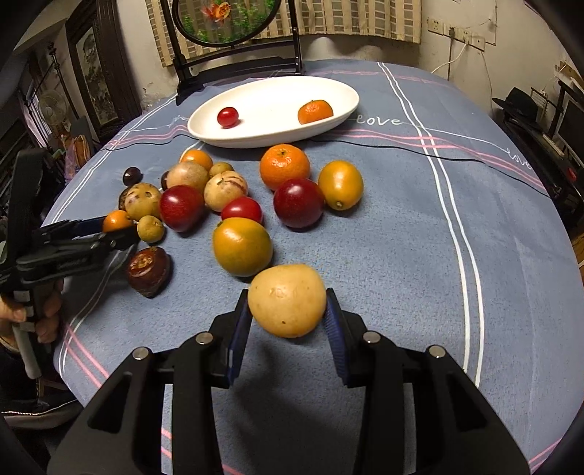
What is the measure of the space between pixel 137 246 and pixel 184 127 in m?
0.243

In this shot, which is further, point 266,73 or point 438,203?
point 266,73

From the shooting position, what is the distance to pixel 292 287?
0.095 m

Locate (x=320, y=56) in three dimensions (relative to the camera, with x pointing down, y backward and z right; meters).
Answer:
(-0.929, -0.862, 0.159)

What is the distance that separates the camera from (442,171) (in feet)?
0.624

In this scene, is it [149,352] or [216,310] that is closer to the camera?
[149,352]

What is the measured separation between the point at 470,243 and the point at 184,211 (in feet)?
0.771

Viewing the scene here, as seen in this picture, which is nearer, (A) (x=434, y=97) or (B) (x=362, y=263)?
(B) (x=362, y=263)

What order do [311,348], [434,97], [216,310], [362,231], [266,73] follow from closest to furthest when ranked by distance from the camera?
[311,348] → [216,310] → [362,231] → [434,97] → [266,73]

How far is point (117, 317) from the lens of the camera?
0.139 metres

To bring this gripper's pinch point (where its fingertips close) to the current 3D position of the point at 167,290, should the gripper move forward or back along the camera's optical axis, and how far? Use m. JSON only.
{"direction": "forward", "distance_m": 0.024}

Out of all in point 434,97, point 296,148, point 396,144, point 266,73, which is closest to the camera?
point 296,148

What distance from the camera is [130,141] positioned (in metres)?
0.365

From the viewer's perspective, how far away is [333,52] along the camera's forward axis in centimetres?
82.8

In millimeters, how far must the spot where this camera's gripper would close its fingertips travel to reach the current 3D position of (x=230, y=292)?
45

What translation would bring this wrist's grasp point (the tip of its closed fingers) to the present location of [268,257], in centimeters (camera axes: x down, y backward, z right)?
(-2.5, -1.0, -1.4)

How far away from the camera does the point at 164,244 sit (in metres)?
0.183

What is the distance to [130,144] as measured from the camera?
14.05 inches

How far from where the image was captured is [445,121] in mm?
248

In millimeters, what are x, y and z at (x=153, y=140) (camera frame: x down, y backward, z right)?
(-188, -342, -259)

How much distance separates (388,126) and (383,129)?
12 mm

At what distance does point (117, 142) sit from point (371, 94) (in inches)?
22.15

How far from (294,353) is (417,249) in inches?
4.42

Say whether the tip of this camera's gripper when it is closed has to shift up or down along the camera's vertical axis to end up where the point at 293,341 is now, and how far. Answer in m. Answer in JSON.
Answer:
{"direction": "down", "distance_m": 0.024}

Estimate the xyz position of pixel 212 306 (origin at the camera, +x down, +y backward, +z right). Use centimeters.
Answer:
(4.6, -14.2, -5.2)

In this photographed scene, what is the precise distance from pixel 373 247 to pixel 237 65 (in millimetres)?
600

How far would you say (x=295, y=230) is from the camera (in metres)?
0.175
